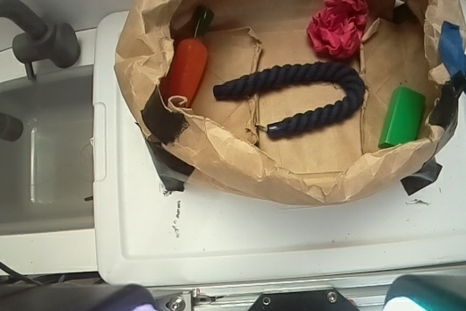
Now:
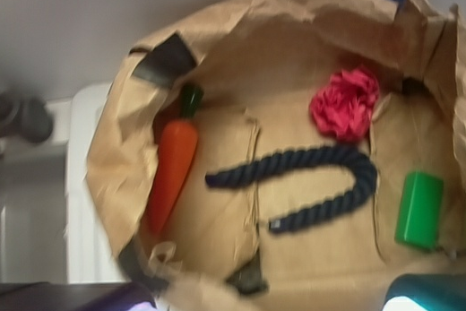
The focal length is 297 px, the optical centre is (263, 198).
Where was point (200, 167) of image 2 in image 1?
[209, 82]
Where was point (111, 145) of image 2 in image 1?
[136, 34]
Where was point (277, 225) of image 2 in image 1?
[274, 127]
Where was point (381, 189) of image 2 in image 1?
[368, 103]
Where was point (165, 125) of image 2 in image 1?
[179, 42]
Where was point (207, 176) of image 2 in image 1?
[215, 87]
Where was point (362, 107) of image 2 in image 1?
[351, 25]
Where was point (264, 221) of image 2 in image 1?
[264, 127]
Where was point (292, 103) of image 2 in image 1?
[292, 30]
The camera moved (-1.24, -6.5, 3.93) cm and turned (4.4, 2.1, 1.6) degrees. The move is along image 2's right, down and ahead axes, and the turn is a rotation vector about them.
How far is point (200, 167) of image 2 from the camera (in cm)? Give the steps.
Match in image 1: (209, 82)
Lens distortion: small
With the camera's turn undone = (209, 82) rotated by (-4.4, -2.1, -1.6) degrees = (196, 108)
Parallax in y = 108 - 167 = -59 px
Pixels from centre = 108 - 198 = -90 px
Depth = (focal length * move down - pixels from centre * move ahead) / parallax = (297 * (-6.5) - (-90) * 3.93) / (-59) = (-1930.5 - (-353.7)) / (-59) = -1576.8 / (-59) = 26.7 cm
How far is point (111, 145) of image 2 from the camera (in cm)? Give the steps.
Match in image 1: (136, 34)
Lens distortion: too large to triangulate
Depth: about 16.2 cm
